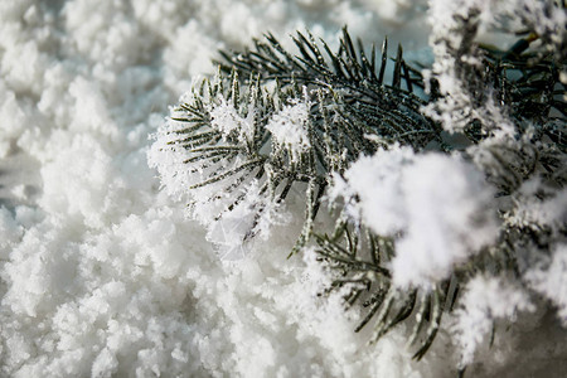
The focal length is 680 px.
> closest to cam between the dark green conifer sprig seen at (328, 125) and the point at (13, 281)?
The dark green conifer sprig seen at (328, 125)
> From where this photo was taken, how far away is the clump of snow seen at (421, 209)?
Roughly 0.203 metres
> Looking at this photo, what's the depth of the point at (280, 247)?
Roughly 0.294 metres
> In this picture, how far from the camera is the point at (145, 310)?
Roughly 0.288 metres
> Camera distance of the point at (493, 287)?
Roughly 0.216 metres
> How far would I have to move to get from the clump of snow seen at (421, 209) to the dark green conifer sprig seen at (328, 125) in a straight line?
Roughly 0.062 metres
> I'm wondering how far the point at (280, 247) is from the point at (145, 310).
Roughly 0.063 metres
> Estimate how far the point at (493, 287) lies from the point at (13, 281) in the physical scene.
Roughly 0.202 metres
